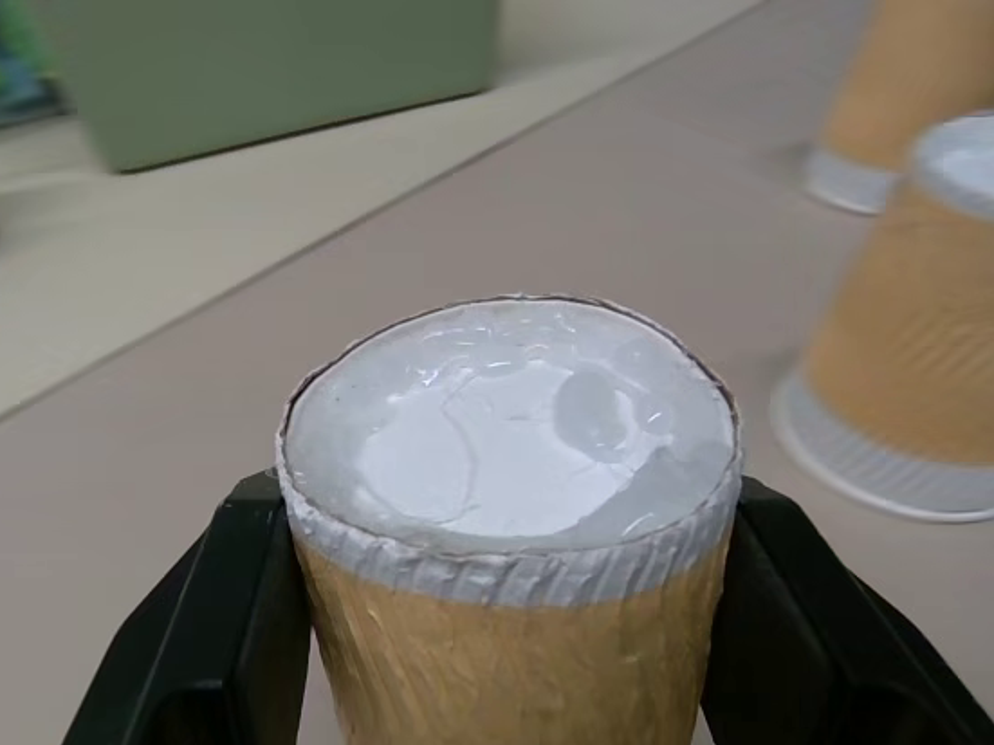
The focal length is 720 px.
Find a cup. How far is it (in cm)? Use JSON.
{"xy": [509, 469], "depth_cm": 7.7}
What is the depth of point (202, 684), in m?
0.059
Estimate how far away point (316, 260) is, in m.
0.331
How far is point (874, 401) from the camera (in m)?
0.193
